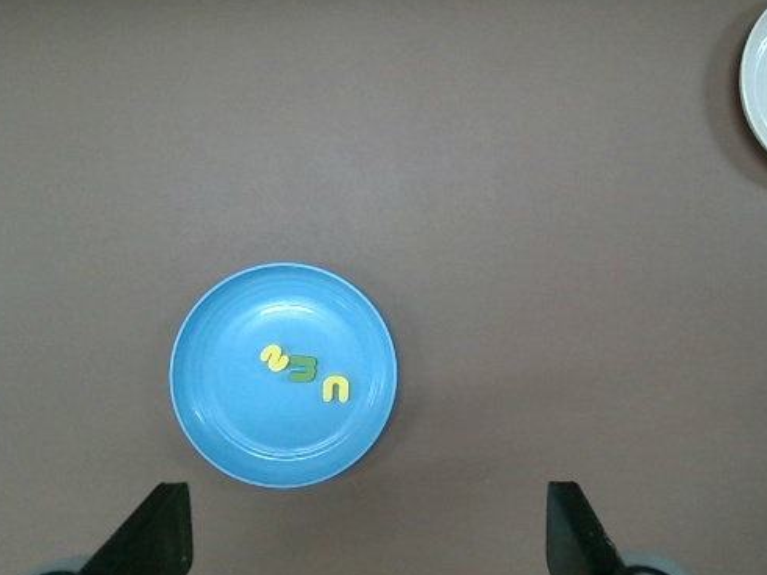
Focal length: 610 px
(1) how wide the blue plate at x=285, y=364 is? [inches] Round it.
Solution: 8
(2) From where this photo was taken, how far away is the blue plate at x=285, y=364? [inches] Round it.
Solution: 21
